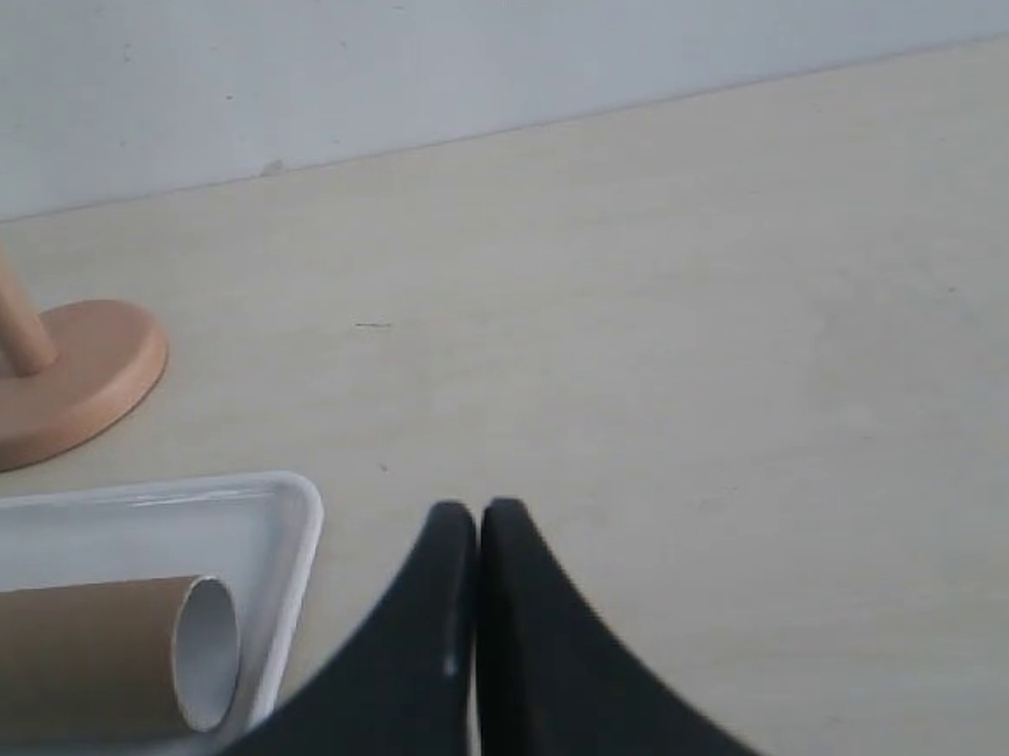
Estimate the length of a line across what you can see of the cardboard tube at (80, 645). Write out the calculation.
Real size ≈ 5.0 cm
Endpoints: (77, 585), (87, 738)
Apparent size = √((87 - 77)² + (738 - 585)²) = 153 px
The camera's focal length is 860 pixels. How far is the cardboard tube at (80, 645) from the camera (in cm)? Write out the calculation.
Distance = focal length × real size / apparent size = 860 × 5.0 / 153 = 28.1 cm
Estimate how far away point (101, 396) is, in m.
0.460
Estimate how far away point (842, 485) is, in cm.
33.6
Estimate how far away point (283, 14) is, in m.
0.621
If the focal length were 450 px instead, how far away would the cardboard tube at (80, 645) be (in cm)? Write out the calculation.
Distance = focal length × real size / apparent size = 450 × 5.0 / 153 = 14.7 cm
